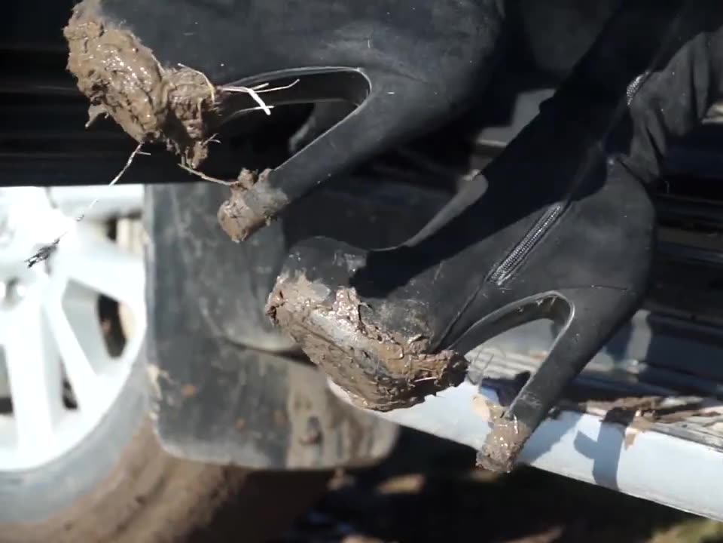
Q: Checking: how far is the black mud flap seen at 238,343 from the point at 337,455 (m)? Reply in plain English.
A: Close to 0.164 m.
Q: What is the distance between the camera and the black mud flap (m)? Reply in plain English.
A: Depth: 1.337 m.
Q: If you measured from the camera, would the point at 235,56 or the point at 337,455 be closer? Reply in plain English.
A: That would be the point at 235,56.
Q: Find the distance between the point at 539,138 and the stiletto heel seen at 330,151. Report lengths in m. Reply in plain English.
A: Around 0.208 m.
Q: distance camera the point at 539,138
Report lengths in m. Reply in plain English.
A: Roughly 0.997 m.
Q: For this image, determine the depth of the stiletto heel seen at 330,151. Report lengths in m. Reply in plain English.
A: That's 0.830 m.
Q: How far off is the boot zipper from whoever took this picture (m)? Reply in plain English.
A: Roughly 0.952 m from the viewpoint.
